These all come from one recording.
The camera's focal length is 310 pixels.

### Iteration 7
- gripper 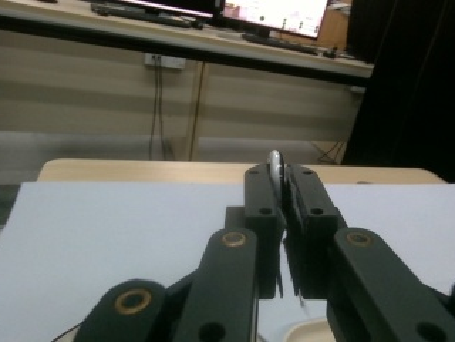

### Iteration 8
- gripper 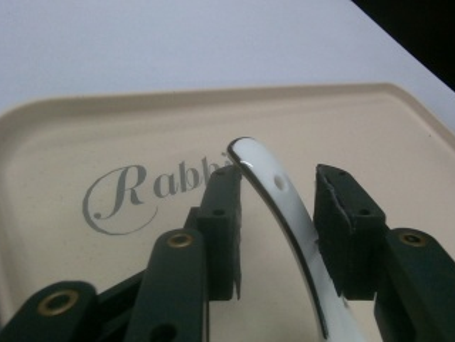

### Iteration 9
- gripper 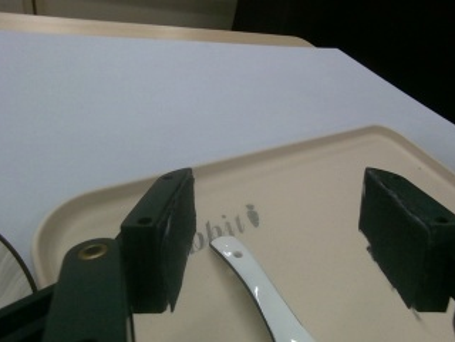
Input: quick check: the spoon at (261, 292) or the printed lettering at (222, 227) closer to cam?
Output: The spoon.
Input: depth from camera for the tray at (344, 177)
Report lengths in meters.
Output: 0.28 metres.
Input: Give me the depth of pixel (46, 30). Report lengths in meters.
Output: 0.37 metres.
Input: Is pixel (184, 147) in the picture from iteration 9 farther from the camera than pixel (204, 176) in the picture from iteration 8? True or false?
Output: True.
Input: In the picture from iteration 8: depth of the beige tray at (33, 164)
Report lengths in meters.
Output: 0.13 metres.
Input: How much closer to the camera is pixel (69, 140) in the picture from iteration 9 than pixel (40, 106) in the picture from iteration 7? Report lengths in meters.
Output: 1.04 metres.
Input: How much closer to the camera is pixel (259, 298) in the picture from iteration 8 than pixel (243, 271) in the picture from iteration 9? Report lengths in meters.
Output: 0.05 metres.
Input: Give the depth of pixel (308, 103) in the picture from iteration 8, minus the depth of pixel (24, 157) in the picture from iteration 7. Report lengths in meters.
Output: -1.24 metres.
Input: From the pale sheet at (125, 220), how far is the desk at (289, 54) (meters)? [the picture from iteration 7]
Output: 1.01 metres.
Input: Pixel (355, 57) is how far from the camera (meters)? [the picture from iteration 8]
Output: 0.37 metres.
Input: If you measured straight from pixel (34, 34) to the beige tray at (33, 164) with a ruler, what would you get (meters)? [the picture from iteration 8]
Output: 0.09 metres.
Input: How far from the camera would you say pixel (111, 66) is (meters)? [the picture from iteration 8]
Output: 0.19 metres.
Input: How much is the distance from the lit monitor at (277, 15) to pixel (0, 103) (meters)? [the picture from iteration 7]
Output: 1.35 metres.
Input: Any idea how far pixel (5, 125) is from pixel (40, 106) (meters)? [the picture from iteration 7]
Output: 0.16 metres.
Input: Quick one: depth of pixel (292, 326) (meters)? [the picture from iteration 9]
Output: 0.16 metres.
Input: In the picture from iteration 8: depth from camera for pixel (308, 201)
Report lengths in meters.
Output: 0.18 metres.
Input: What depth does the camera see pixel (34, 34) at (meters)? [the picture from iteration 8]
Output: 0.18 metres.
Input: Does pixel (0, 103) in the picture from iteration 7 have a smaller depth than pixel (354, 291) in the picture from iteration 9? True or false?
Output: False.
